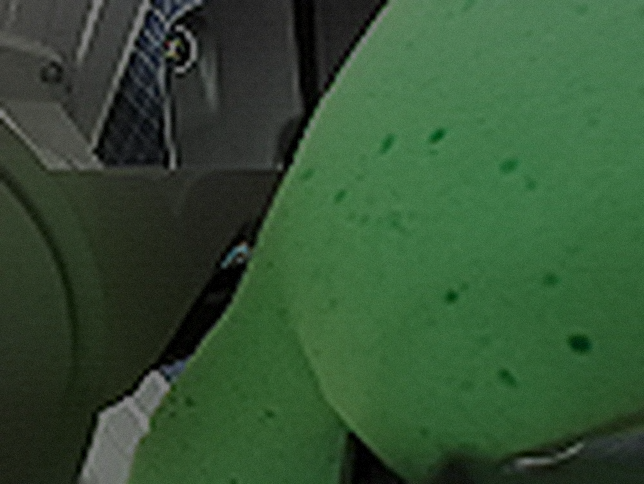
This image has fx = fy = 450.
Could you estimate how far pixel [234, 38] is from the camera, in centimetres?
54.8
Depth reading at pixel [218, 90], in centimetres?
56.8
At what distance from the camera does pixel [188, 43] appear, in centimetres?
57.4
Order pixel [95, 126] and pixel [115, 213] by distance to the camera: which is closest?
pixel [115, 213]
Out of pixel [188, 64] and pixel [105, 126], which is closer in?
pixel [188, 64]
